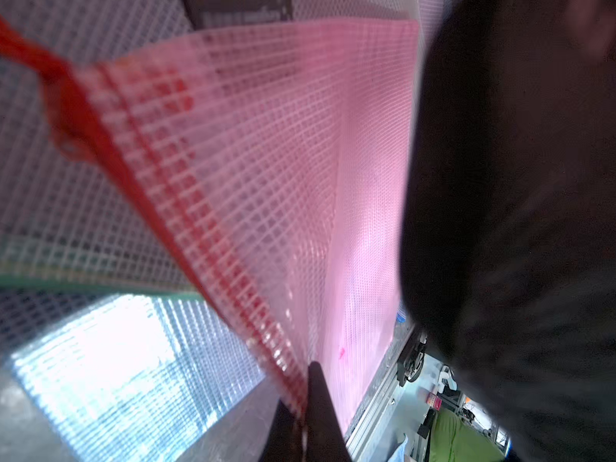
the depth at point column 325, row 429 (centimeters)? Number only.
6.5
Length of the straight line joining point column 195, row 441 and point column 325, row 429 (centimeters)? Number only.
11.0
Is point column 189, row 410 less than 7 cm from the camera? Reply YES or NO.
NO
